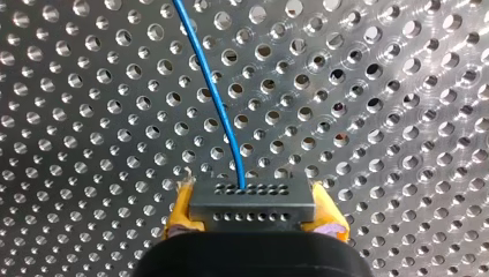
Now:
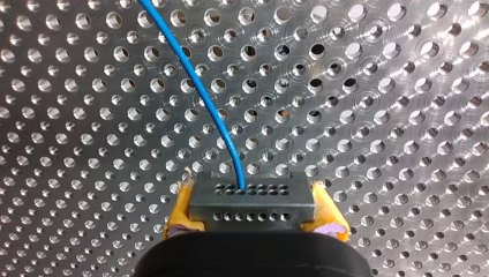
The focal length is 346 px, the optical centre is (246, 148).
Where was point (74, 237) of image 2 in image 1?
out of view
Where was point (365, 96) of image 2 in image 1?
out of view
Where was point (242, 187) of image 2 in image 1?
on the gripper
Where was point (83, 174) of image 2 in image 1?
hidden
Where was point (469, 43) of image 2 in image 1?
out of view
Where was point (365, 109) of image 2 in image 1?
out of view
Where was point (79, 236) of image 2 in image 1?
out of view
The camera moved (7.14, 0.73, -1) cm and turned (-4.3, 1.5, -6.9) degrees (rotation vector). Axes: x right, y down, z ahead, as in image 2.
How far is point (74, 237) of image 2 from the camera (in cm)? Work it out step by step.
In image 1: out of view, so can't triangulate
Estimated depth ≈ 30.4 cm
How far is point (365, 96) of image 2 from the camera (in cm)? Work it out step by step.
In image 1: out of view, so can't triangulate
Estimated depth ≈ 20.8 cm
